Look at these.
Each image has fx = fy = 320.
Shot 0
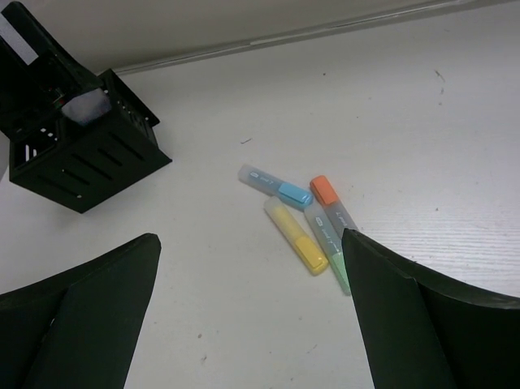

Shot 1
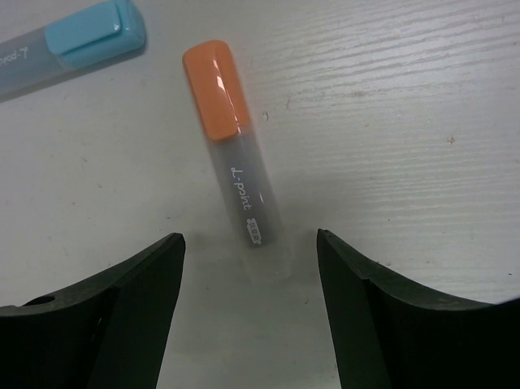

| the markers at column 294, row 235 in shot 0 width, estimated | 1.0 inches |
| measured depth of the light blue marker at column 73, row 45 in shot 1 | 6.0 inches |
